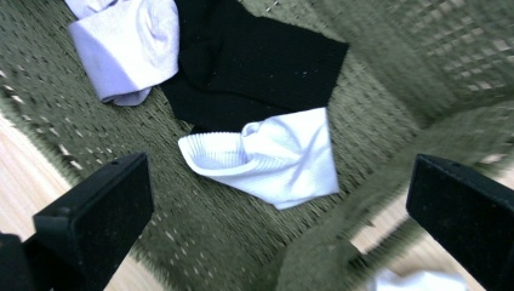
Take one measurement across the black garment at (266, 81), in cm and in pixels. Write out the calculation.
Real size: about 13.8 cm
Edges: (181, 50), (326, 104)
Size in the image = sqrt((326 - 181)^2 + (104 - 50)^2) = 155 px
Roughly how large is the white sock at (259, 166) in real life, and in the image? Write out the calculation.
Real size: about 11.0 cm
Edges: (210, 178), (331, 151)
Size in the image = sqrt((331 - 210)^2 + (178 - 151)^2) = 124 px
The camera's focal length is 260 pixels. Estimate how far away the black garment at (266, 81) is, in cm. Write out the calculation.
Depth = focal length * real size / size in the image = 260 * 13.8 / 155 = 23.1 cm
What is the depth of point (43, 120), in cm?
15.4
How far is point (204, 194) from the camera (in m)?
0.255
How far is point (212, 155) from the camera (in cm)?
22.1
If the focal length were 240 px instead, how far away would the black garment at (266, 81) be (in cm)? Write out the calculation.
Depth = focal length * real size / size in the image = 240 * 13.8 / 155 = 21.4 cm
